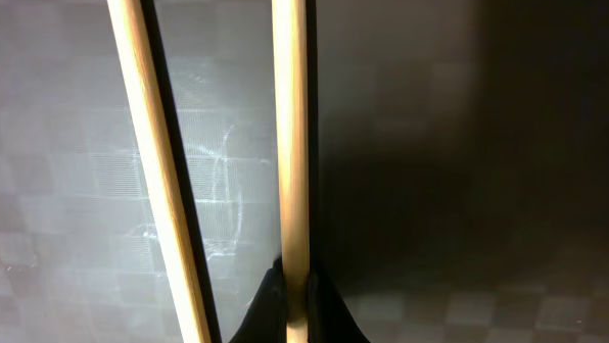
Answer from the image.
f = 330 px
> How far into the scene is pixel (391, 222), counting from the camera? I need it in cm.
around 8.9 centimetres
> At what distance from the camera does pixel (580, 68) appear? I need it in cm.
around 7.4 centimetres
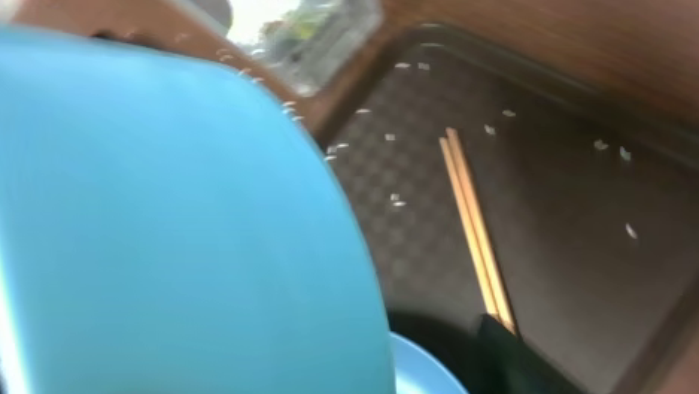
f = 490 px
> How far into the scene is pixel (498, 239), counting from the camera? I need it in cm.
around 34.9 centimetres
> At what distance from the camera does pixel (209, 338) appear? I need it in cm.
around 6.2 centimetres
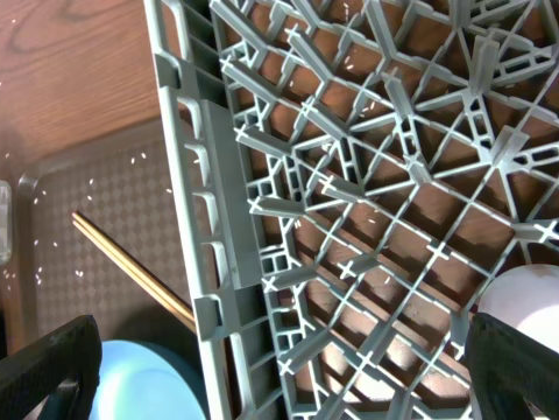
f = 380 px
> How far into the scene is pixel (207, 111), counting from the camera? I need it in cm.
around 32.1 centimetres
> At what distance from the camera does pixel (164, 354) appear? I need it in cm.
around 36.6 centimetres
